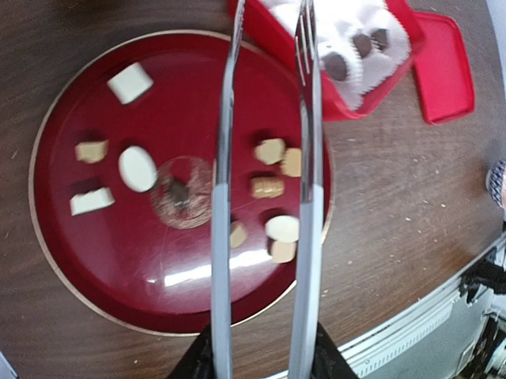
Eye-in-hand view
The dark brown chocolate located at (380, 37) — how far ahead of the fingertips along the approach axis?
The dark brown chocolate located at (380, 37) is 26.2 cm ahead.
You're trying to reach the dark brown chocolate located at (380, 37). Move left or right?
Looks like right.
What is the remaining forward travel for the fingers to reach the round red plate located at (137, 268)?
It's 13.1 cm.
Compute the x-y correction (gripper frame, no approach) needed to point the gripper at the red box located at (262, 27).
Aligning the claw with the red box located at (262, 27) in the end effector's frame takes 0.1 cm left and 14.3 cm up.
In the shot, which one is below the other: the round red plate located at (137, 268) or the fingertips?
In the shot, the fingertips are below the round red plate located at (137, 268).
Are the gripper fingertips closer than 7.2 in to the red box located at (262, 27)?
No.
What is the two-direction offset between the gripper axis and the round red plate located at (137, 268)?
To line the gripper up with the round red plate located at (137, 268) in its own frame, it should move 12.8 cm left and 8.2 cm down.
